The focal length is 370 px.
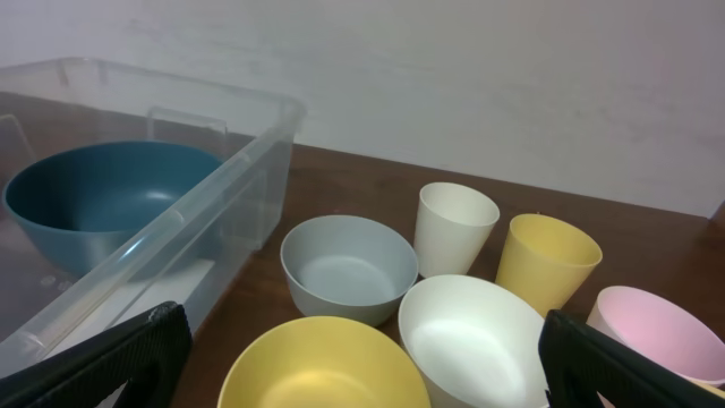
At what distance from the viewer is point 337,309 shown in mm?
274

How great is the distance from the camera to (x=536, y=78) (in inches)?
20.99

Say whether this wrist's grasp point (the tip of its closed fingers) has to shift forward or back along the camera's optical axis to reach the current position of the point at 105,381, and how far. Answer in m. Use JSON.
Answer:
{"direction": "back", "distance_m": 0.028}

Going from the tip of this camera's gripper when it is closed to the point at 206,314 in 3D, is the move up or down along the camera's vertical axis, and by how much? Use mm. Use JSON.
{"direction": "down", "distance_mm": 54}

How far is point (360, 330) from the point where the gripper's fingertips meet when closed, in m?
0.166

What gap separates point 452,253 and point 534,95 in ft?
1.109

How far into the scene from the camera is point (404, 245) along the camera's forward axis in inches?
13.61

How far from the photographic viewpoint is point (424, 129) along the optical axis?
23.16 inches

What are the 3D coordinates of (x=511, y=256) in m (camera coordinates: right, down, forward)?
(0.134, 0.048, 0.323)

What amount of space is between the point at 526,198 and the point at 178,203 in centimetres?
52.3

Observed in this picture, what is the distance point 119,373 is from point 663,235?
679mm

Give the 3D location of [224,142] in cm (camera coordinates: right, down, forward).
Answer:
(-14.8, -6.6, 40.5)

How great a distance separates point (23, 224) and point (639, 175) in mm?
767

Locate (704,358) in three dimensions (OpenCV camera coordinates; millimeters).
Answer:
(227, 103, 240)

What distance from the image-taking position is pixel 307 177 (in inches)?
20.83

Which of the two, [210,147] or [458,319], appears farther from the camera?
[210,147]

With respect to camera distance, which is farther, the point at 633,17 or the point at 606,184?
the point at 606,184

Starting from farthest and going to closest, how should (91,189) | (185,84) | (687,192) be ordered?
(687,192)
(185,84)
(91,189)

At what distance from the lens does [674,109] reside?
0.533 metres

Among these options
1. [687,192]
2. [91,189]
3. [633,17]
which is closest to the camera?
[91,189]

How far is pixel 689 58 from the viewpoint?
1.638 ft

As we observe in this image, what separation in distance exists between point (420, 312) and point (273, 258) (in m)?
0.156

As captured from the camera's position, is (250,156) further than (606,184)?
No

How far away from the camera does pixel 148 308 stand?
0.640ft

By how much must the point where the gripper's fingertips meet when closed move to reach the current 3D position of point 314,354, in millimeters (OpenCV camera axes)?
(-31, 72, 164)

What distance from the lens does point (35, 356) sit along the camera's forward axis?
0.118 meters

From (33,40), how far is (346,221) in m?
0.615
